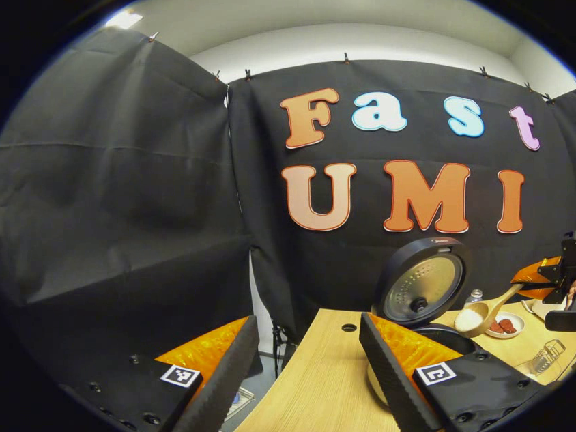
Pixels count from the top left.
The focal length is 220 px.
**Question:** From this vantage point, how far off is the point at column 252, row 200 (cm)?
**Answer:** 102.1 cm.

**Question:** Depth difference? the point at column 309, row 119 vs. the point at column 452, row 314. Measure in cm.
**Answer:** 28.2 cm.

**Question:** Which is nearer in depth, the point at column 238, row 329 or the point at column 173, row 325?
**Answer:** The point at column 238, row 329.

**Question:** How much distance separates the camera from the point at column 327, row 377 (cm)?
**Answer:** 40.8 cm.

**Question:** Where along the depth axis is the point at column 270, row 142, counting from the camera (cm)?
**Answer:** 98.5 cm.

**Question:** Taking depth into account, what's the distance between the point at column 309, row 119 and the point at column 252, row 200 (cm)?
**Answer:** 50.3 cm.

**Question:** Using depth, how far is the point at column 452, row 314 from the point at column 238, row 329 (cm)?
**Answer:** 93.0 cm.

